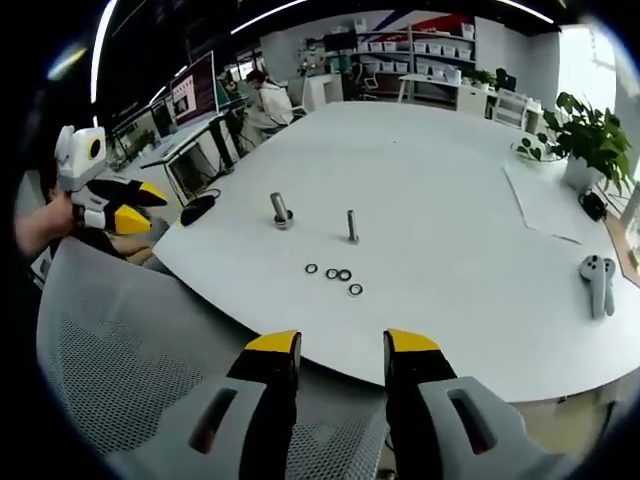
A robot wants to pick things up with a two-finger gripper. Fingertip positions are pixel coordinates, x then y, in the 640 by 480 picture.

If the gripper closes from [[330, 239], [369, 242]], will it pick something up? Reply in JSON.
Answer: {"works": false, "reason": "misses"}

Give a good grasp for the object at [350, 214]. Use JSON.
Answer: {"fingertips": [[342, 228], [362, 225]]}

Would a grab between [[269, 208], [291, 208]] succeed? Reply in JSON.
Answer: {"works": true}

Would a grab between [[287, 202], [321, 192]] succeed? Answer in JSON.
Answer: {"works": false, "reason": "misses"}

